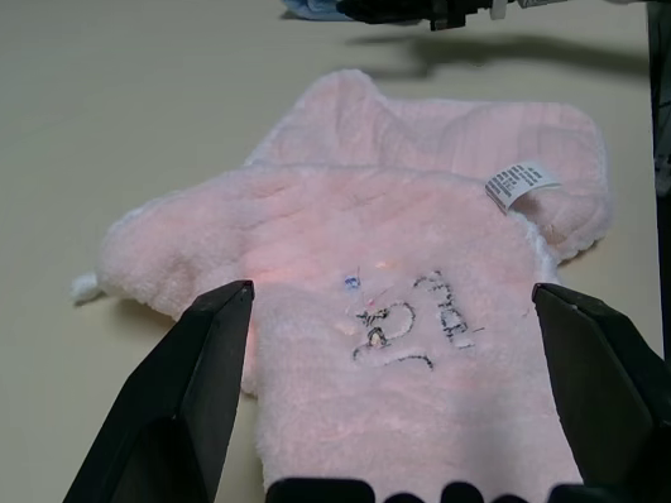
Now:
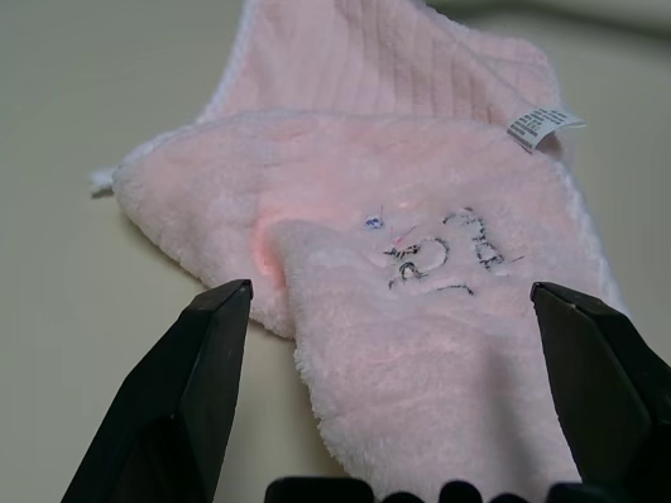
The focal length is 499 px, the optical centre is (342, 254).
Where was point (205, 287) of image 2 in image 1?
hidden
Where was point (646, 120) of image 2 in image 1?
[586, 149]
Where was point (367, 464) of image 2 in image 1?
out of view
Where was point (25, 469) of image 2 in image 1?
out of view
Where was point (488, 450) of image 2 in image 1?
hidden
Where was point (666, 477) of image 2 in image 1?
on the gripper
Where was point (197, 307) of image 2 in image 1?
on the gripper
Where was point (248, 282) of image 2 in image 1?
on the gripper
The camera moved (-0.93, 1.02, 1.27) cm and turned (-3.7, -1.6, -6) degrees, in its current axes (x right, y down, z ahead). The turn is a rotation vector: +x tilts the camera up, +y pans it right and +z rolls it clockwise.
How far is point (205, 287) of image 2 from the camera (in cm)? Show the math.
Same point in image 1: hidden, so can't triangulate
Depth by eye ≈ 20.9 cm
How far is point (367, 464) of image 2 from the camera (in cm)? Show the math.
Same point in image 1: out of view, so can't triangulate
Depth by eye ≈ 11.9 cm
